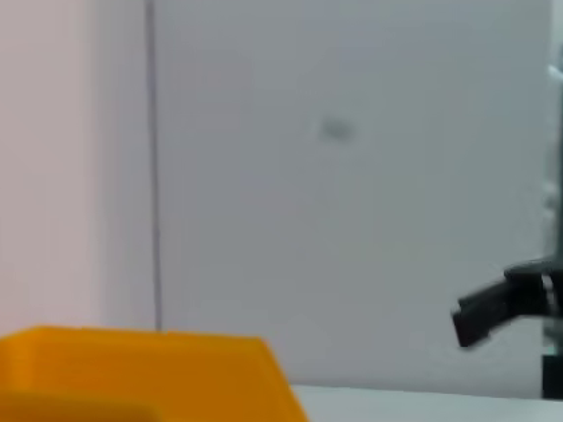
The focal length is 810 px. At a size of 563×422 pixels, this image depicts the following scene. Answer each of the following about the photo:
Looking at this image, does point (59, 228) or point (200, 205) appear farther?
point (200, 205)

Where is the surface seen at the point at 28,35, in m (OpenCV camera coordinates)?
(-0.201, -0.140, 0.679)

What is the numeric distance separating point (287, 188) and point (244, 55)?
137 mm

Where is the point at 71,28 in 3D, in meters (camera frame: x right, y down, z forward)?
(-0.180, -0.157, 0.731)

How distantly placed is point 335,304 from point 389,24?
0.908ft

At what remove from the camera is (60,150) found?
0.72 m

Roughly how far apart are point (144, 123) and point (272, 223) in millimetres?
163

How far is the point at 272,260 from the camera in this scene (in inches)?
32.58

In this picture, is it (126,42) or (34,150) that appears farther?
(126,42)

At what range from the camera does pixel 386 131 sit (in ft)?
2.57

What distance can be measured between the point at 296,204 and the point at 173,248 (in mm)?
142

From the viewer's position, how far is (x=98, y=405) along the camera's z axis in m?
0.43

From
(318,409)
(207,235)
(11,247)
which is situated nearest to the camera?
(11,247)

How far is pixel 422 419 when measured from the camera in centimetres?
71.0

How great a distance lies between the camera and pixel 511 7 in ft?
2.45

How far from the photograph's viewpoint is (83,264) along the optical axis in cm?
75.1

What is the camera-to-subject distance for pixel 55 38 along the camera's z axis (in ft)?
2.33

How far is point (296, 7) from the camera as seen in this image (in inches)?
31.45

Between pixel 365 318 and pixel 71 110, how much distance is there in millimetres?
337

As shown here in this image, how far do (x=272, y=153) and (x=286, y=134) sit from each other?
23mm

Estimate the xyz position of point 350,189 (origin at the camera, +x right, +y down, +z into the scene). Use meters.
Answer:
(0.068, -0.021, 0.798)

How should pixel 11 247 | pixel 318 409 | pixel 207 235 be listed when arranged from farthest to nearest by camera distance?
pixel 207 235 > pixel 318 409 > pixel 11 247
